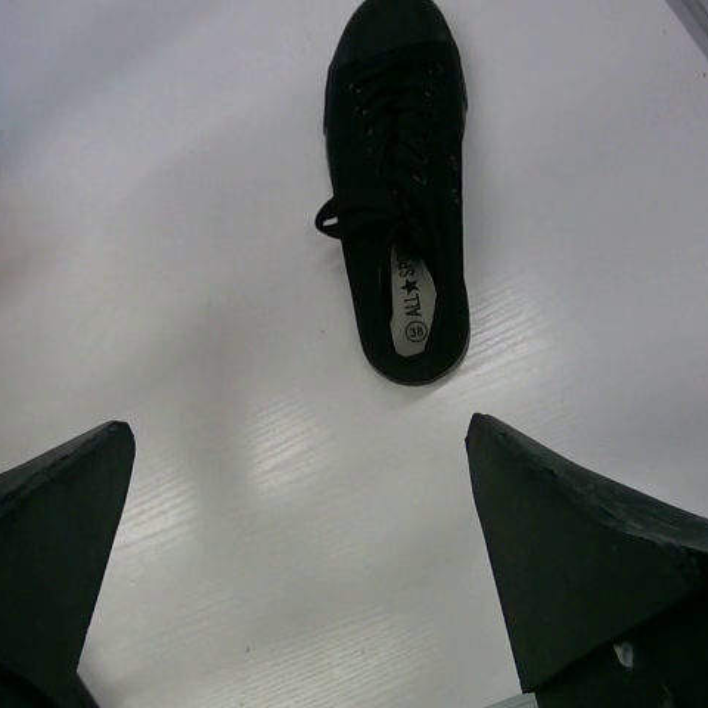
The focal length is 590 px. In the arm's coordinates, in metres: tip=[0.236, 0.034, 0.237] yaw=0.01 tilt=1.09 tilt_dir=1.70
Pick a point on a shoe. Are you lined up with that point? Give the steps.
Shoe: at (396, 92)
Going straight down, the gripper lands at: (393, 459)
Error right in the picture ≈ 0.017 m
Error up in the picture ≈ 0.205 m
Picture right, in the arm's axes = (cos(yaw), sin(yaw)) = (cos(0.01), sin(0.01)) = (1.000, 0.010)
Picture up, in the arm's axes = (-sin(yaw), cos(yaw)) = (-0.010, 1.000)
Move = error right × picture right + error up × picture up = 0.017 × (1.000, 0.010) + 0.205 × (-0.010, 1.000) = (0.015, 0.205) m
Goal = tip + move = (0.236, 0.034) + (0.015, 0.205) = (0.251, 0.239) m
Length of the move = √(0.015² + 0.205²) = 0.206 m
Lined up (within 0.02 m)? 0.206 ≥ 0.02, so no
